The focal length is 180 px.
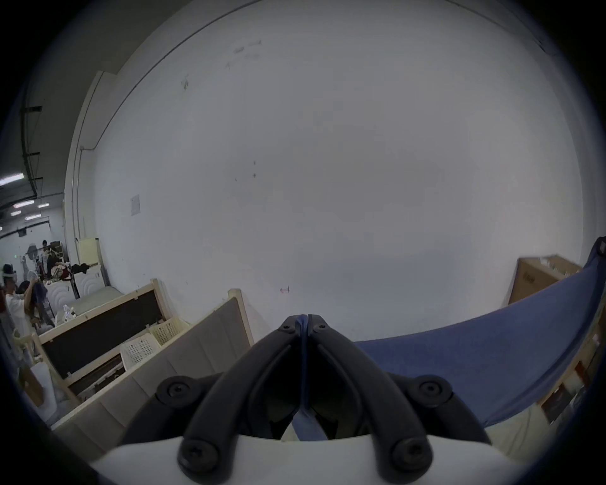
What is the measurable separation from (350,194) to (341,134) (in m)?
0.24

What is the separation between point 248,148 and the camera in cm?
70.5

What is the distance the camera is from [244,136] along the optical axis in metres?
0.70

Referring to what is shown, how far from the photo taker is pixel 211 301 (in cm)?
93.5

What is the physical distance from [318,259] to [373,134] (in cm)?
53.7

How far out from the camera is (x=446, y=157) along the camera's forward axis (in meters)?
0.49

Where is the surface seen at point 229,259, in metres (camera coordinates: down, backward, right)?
(0.079, -0.836, -0.363)

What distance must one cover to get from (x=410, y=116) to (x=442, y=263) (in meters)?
0.59

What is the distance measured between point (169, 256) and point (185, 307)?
36.9 centimetres

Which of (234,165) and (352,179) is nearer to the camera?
(352,179)

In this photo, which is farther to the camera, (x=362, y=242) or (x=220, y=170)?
(x=220, y=170)

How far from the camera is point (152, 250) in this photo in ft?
3.38

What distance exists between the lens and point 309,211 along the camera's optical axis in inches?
27.26

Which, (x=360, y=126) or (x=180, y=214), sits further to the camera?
(x=180, y=214)

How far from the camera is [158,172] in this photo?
2.878 ft

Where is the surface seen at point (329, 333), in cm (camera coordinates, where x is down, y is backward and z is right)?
(4.6, -8.4, 1.4)

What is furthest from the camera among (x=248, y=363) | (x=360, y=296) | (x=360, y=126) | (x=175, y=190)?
(x=175, y=190)

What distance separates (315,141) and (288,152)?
11.6 cm

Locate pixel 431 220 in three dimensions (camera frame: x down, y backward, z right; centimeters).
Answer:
(-8.7, -56.5, 48.7)

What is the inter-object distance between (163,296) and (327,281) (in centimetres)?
128.9

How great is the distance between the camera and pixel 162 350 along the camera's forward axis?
1.315 ft

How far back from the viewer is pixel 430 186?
54.2 centimetres

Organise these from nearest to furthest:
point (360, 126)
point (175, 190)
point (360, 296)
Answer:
point (360, 126) → point (360, 296) → point (175, 190)
